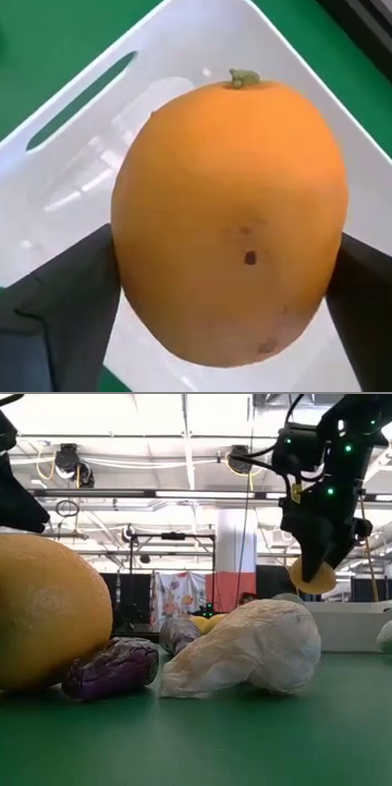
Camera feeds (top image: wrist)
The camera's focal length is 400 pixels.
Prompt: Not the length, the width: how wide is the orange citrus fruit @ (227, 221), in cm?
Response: I'd estimate 5.2cm.

